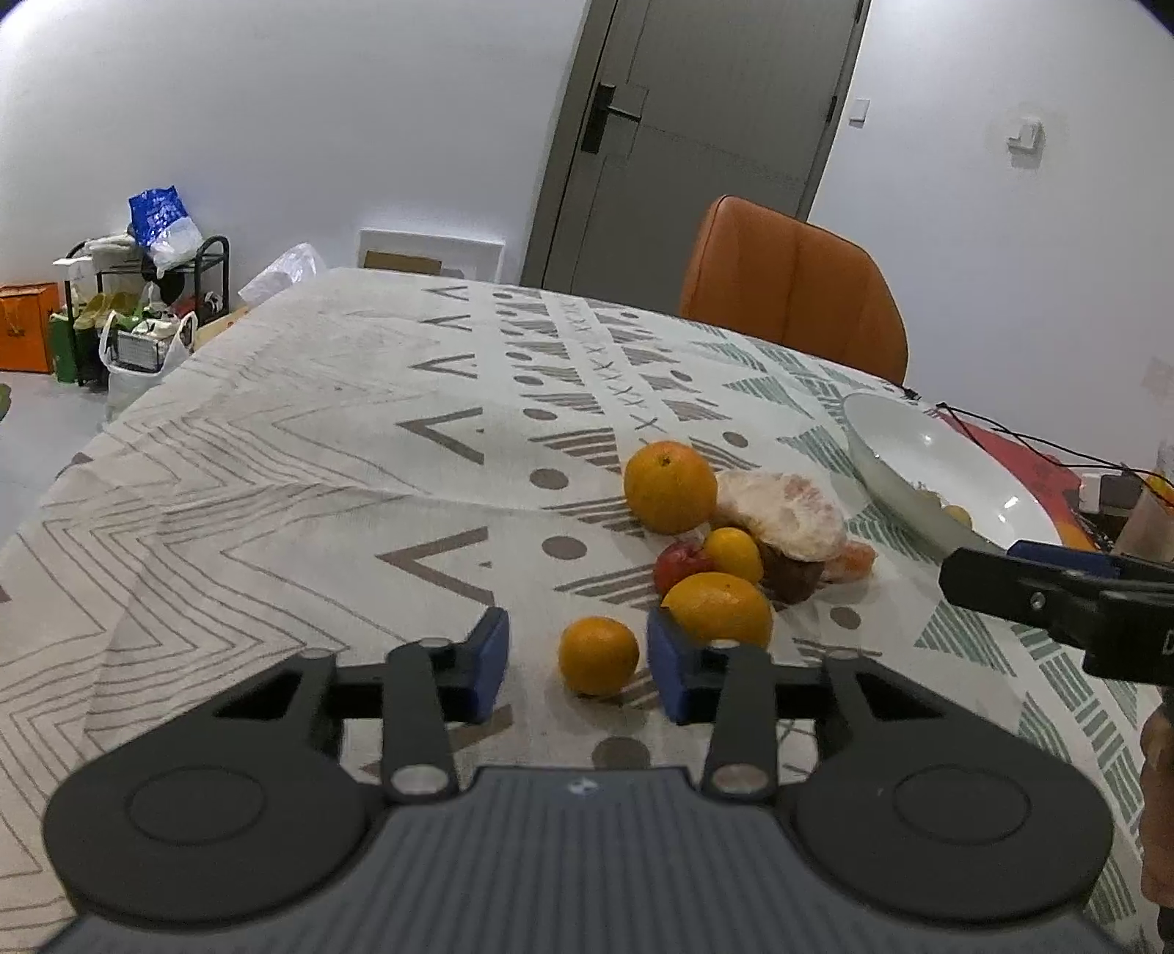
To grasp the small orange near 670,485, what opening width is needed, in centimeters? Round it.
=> Close to 4cm.
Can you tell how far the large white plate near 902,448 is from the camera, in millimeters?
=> Approximately 389mm.
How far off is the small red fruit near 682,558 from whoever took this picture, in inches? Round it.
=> About 8in from the camera.
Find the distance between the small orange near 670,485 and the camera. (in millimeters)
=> Roughly 230mm.
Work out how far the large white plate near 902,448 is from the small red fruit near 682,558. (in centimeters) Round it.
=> Around 29cm, point to point.
